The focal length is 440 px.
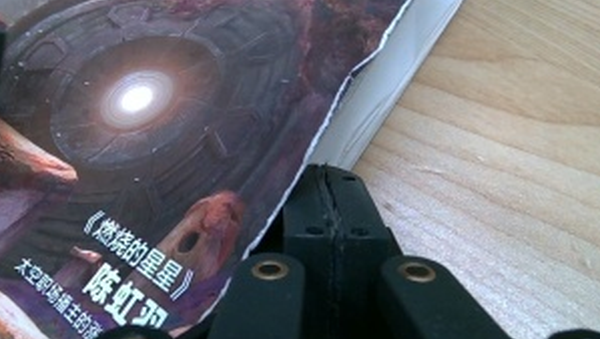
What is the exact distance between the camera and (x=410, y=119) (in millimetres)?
130

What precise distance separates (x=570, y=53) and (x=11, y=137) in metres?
0.16

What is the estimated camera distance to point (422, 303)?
0.06m

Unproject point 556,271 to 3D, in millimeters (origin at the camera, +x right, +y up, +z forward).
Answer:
(61, -24, 105)

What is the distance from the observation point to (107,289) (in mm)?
82

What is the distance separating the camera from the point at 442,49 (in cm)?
14.4

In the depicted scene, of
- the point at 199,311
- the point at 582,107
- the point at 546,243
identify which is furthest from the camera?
the point at 582,107

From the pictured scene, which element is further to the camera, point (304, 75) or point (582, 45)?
point (582, 45)

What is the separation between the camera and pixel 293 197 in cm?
8.5

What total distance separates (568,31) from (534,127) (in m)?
0.04

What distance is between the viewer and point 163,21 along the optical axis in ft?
0.39

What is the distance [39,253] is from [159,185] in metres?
0.03

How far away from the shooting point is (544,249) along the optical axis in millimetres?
108

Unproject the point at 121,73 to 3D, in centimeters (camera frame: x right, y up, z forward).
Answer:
(-4.6, 2.5, 11.2)

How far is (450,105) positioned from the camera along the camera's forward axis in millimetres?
132

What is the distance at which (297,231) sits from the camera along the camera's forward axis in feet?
0.24

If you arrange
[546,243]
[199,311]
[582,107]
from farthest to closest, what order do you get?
1. [582,107]
2. [546,243]
3. [199,311]

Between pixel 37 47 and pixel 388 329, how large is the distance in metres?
0.12

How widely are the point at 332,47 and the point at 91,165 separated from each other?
0.197 ft

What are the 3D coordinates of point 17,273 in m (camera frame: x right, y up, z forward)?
(-0.058, -0.021, 0.086)

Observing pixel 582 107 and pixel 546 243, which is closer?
pixel 546 243

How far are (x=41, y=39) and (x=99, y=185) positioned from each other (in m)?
0.06

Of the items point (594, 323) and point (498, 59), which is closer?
point (594, 323)
